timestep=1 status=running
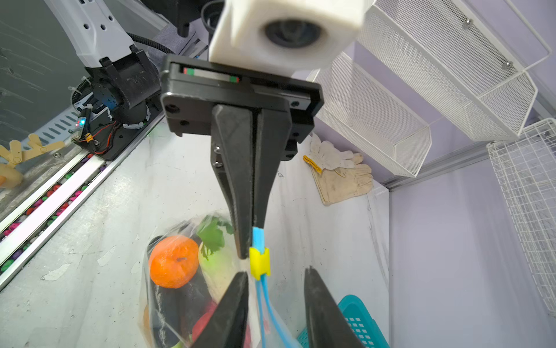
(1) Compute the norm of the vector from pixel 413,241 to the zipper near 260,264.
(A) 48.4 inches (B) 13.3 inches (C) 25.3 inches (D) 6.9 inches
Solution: (C) 25.3 inches
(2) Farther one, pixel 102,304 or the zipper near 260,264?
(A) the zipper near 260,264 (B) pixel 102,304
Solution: (B) pixel 102,304
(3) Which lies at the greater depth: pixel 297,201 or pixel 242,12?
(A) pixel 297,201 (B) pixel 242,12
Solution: (A) pixel 297,201
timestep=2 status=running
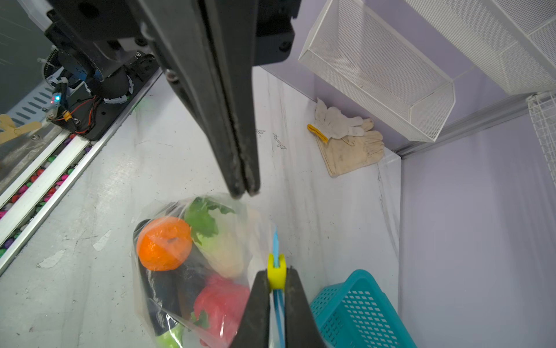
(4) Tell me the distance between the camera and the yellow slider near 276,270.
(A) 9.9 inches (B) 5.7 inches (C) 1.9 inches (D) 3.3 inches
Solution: (D) 3.3 inches
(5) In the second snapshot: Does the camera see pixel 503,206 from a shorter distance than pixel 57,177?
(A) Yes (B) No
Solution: (B) No
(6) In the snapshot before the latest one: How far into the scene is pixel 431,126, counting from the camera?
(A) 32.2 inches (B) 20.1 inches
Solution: (B) 20.1 inches
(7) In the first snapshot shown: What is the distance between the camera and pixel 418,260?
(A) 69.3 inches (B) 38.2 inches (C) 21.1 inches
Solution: (C) 21.1 inches
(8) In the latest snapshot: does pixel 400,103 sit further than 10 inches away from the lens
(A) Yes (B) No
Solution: (A) Yes
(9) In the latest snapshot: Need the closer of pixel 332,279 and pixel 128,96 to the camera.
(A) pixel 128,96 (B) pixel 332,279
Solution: (A) pixel 128,96
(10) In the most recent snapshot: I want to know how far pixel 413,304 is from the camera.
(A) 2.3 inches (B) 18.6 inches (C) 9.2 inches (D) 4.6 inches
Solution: (B) 18.6 inches
